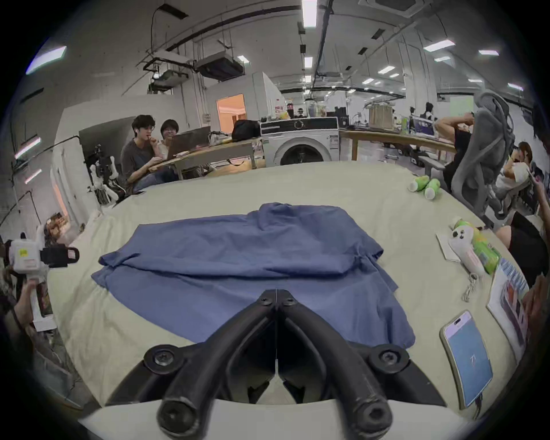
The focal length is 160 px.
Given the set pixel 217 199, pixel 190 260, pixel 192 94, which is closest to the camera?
pixel 190 260

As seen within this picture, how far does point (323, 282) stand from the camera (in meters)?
0.22

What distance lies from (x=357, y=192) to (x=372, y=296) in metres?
0.38

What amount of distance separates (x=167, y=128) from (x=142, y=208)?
1344 mm

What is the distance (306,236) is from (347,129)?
113.3 centimetres

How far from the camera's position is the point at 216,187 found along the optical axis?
29.10 inches

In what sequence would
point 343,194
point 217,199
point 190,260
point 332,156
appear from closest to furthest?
point 190,260
point 343,194
point 217,199
point 332,156

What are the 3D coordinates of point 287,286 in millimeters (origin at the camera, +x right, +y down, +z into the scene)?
(18, 97, 227)

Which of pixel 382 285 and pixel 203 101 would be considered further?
pixel 203 101

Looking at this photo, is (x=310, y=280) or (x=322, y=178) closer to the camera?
(x=310, y=280)

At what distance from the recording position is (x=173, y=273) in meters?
0.27

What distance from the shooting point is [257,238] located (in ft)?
1.05

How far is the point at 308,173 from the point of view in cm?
71.9

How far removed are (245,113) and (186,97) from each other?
240.0 cm

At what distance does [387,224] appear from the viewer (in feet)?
1.03

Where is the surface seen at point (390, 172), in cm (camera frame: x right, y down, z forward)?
(55.8, -23.0, 63.6)

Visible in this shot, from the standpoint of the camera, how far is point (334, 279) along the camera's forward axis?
0.22 meters

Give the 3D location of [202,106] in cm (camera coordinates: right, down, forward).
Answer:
(-271.3, -424.2, 473.5)

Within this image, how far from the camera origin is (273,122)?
108.1 centimetres

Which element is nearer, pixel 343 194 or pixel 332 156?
pixel 343 194

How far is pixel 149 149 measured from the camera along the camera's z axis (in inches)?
48.24

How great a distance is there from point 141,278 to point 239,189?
1.587 ft

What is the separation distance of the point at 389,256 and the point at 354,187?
33.8 cm
